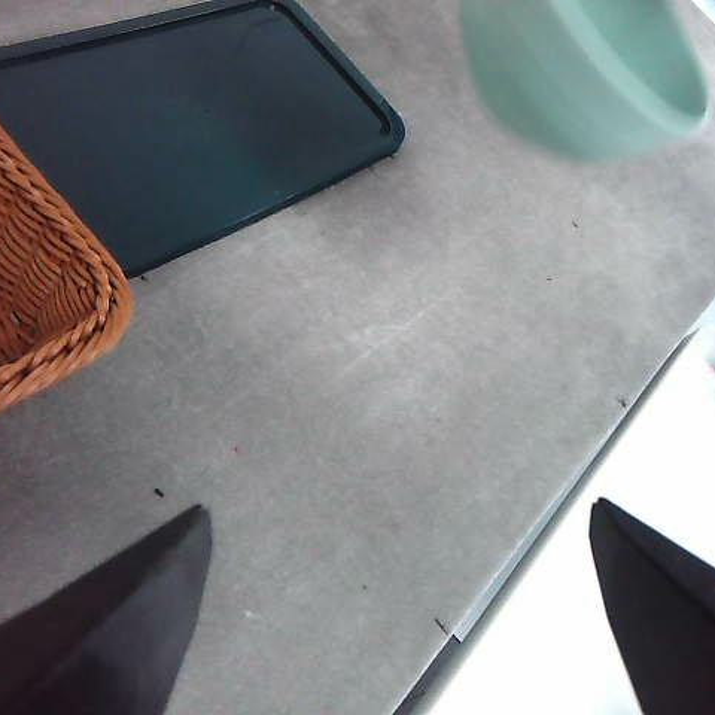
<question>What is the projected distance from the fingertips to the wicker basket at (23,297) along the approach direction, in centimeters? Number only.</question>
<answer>20.6</answer>
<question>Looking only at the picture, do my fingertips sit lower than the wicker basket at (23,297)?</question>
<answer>yes</answer>
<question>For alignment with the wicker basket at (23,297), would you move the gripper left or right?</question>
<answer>left</answer>
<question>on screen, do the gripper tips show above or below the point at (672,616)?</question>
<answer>above</answer>
